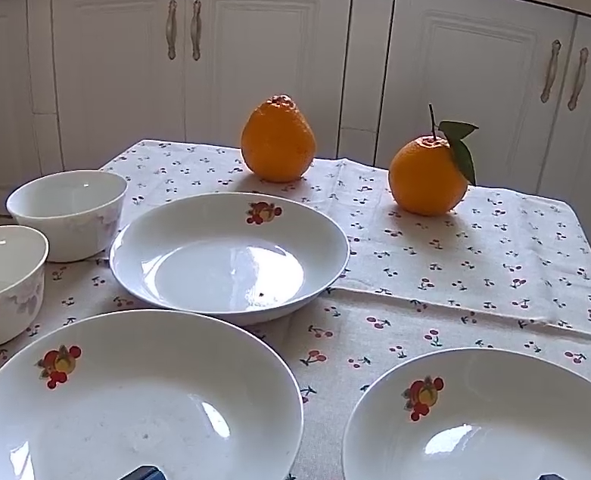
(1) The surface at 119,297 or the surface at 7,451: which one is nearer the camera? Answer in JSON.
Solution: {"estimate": "surface at 7,451"}
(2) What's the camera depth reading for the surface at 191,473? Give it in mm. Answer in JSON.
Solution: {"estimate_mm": 270}
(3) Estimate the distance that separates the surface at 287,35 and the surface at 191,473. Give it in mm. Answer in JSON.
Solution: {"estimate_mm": 1095}
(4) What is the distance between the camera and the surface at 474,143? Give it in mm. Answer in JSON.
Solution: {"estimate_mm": 1211}
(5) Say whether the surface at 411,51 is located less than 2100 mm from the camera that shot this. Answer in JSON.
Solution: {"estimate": true}
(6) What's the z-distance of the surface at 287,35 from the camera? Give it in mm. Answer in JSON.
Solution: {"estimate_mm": 1200}
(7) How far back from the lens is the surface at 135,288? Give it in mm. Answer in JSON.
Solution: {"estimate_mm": 401}
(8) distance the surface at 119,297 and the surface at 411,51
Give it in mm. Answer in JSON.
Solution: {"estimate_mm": 941}
